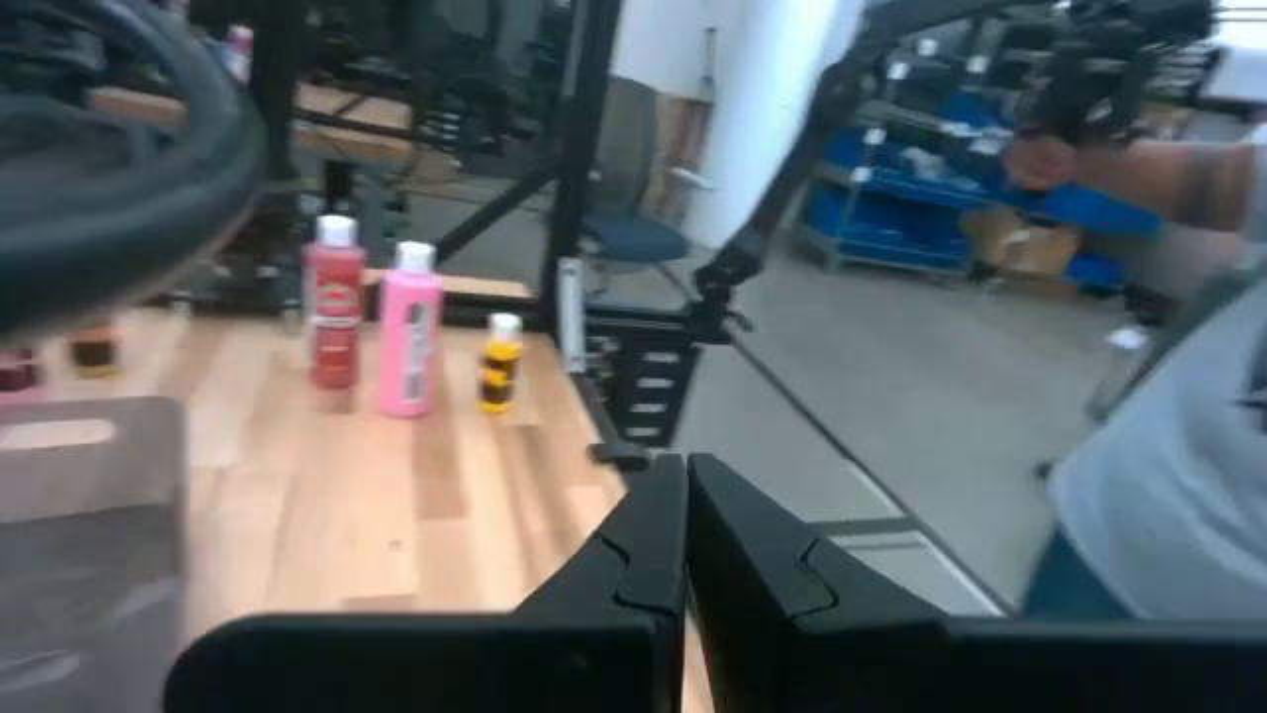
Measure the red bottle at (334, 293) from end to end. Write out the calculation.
Physical size: about 16.9 cm
Edges: (334, 214), (334, 389)
Size in pixels = 389 - 214 = 175 px
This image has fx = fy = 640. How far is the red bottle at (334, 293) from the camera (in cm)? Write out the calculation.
Distance = focal length * physical size / size in pixels = 640 * 16.9 / 175 = 61.8 cm
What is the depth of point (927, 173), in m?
3.96
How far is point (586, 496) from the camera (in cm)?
59.5
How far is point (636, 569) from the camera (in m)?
0.07
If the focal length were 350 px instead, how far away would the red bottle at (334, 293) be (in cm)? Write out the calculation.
Distance = focal length * physical size / size in pixels = 350 * 16.9 / 175 = 33.8 cm
